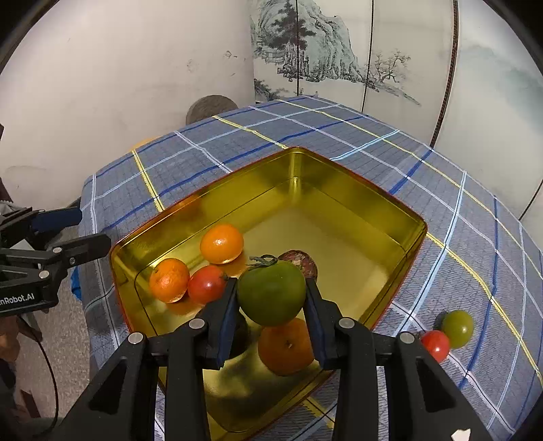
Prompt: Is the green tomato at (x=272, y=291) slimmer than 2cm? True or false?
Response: False.

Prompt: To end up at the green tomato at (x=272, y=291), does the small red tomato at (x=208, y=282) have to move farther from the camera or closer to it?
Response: Closer.

